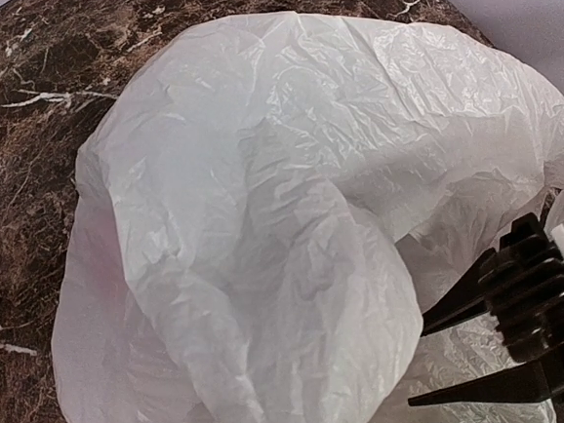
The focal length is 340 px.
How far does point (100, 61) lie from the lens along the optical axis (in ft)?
0.890

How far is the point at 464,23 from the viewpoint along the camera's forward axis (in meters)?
0.445

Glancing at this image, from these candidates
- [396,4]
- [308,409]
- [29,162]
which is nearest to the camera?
[308,409]

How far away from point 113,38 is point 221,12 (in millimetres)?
121

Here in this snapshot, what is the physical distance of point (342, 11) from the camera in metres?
0.368

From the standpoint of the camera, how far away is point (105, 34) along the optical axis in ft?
0.920

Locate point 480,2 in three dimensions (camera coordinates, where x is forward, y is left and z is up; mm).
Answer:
(449, -361, 378)

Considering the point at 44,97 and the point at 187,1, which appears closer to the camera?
the point at 44,97

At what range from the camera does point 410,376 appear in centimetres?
22.3

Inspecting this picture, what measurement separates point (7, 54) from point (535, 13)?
770mm

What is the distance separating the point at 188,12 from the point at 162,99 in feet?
0.945

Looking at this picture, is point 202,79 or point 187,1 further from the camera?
point 187,1

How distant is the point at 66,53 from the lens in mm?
265

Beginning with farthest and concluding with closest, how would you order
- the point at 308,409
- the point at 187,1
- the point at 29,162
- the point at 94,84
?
the point at 187,1 > the point at 94,84 > the point at 29,162 > the point at 308,409

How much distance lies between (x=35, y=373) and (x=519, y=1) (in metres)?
0.806

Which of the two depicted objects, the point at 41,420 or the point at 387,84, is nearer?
the point at 387,84

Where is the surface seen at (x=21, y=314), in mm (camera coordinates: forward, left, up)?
(199, 204, -82)

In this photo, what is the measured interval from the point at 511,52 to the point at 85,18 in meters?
0.672

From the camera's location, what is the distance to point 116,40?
0.281m

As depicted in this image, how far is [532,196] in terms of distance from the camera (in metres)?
0.167

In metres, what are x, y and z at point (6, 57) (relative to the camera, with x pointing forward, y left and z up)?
(0.246, 0.296, 0.162)

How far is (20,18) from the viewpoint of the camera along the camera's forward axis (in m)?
0.261

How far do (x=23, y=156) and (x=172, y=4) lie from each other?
22.5cm
